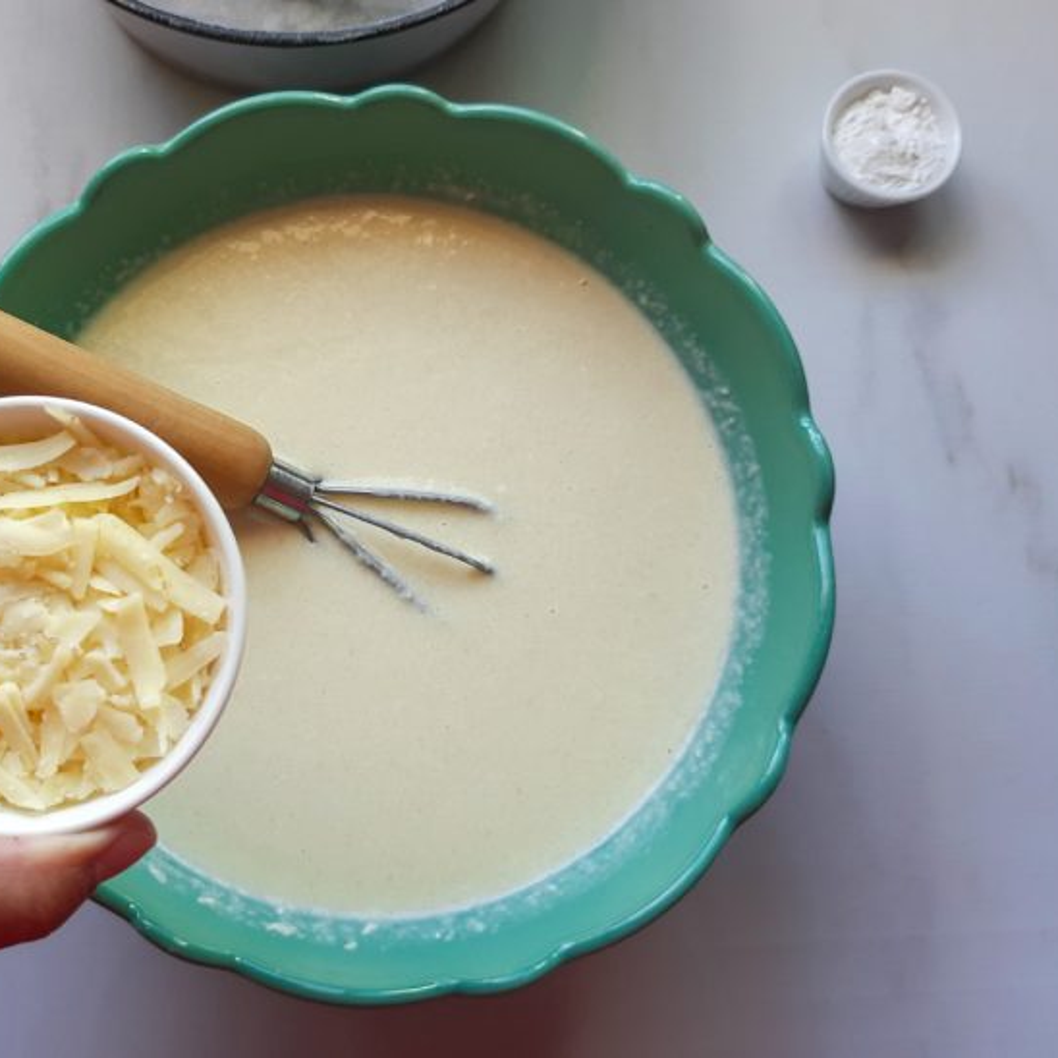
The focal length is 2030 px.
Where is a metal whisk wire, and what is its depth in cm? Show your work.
Location: (331, 514)
Edge pixels: (265, 487), (493, 564)
Size in the image = √((493 − 265)² + (564 − 487)²) = 241 px
Real size ≈ 6.3 cm
Depth = focal length × real size ÷ size in the image = 2030 × 6.3 ÷ 241 = 53.1 cm
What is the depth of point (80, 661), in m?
0.443
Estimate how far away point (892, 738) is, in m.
0.566
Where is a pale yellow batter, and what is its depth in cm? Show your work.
Location: (499, 655)
Edge pixels: (406, 203), (475, 898)
Size in the image = √((475 − 406)² + (898 − 203)²) = 698 px
Real size ≈ 18.5 cm
Depth = focal length × real size ÷ size in the image = 2030 × 18.5 ÷ 698 = 53.8 cm
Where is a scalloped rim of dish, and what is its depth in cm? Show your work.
Location: (823, 541)
Edge pixels: (445, 101), (576, 950)
Size in the image = √((576 − 445)² + (950 − 101)²) = 859 px
Real size ≈ 21.5 cm
Depth = focal length × real size ÷ size in the image = 2030 × 21.5 ÷ 859 = 50.8 cm
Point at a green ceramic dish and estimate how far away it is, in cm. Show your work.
Location: (726, 381)
Edge pixels: (387, 87), (595, 945)
Size in the image = √((595 − 387)² + (945 − 87)²) = 883 px
Real size ≈ 23.1 cm
Depth = focal length × real size ÷ size in the image = 2030 × 23.1 ÷ 883 = 53.1 cm
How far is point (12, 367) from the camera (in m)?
0.488
